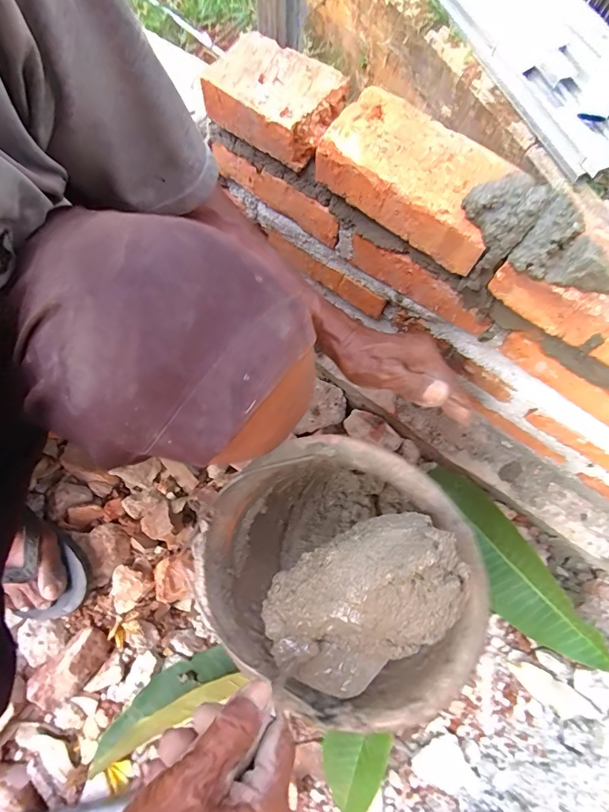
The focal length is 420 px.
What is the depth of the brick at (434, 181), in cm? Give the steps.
Endpoints: (319, 142), (484, 249)
True span ≈ 16.4 cm
Apparent span = sqrt((484 - 319)^2 + (249 - 142)^2) = 197 px
Depth = focal length * true span / apparent span = 420 * 16.4 / 197 = 35.0 cm
